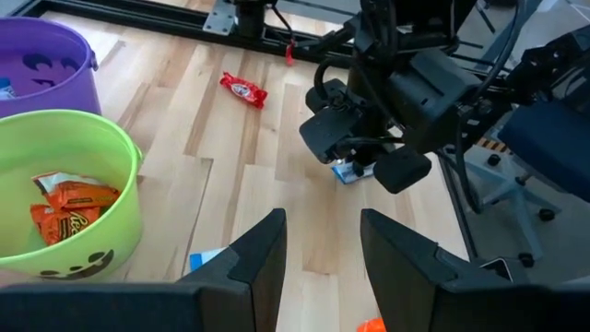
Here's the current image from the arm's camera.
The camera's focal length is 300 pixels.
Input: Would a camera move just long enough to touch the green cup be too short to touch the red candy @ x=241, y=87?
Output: yes
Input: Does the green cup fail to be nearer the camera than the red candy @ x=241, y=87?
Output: no
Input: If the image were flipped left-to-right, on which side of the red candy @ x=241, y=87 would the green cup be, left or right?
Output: right
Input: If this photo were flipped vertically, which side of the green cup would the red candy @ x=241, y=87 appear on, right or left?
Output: right
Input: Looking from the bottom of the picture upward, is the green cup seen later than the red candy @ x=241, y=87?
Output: no
